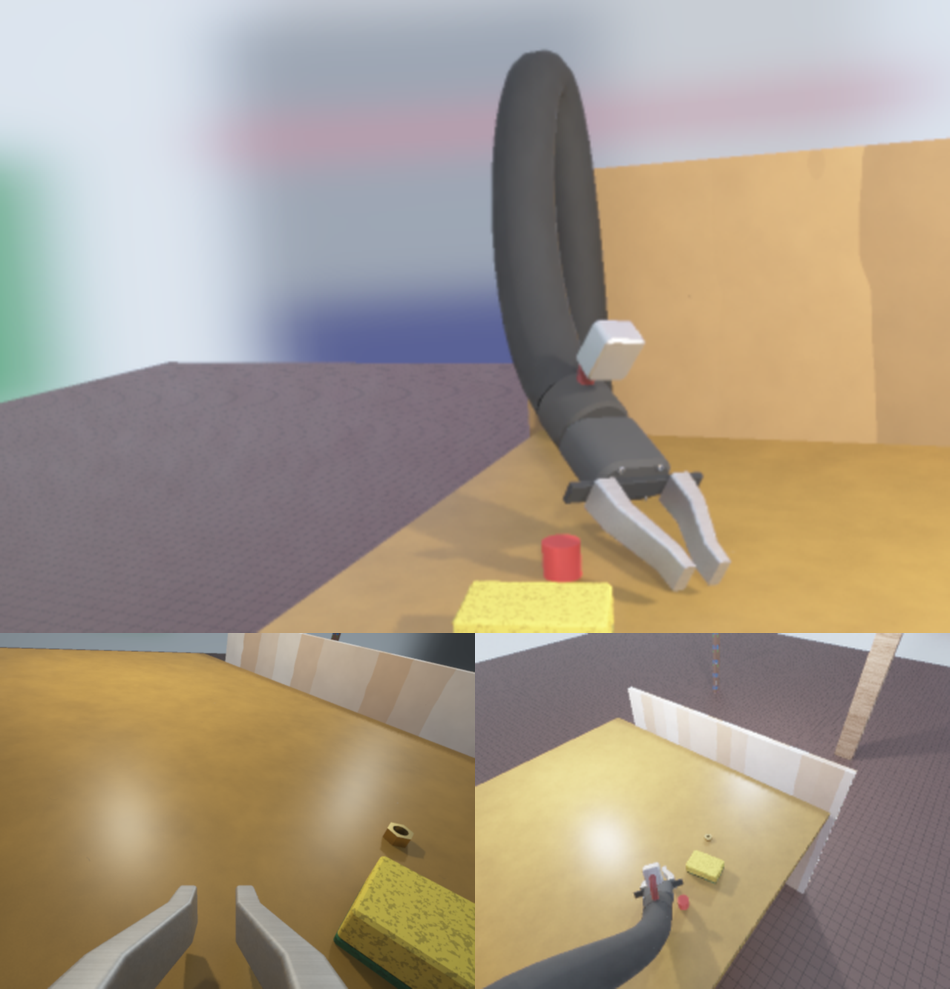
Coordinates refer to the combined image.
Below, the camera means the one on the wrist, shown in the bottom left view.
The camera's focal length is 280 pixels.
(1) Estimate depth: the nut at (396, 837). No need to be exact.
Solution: 23 cm
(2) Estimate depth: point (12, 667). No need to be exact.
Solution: 49 cm
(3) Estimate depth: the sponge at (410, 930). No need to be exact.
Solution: 14 cm
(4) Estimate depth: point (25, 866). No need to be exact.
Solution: 17 cm
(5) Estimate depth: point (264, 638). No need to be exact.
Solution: 80 cm
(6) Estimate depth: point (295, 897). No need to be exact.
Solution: 18 cm
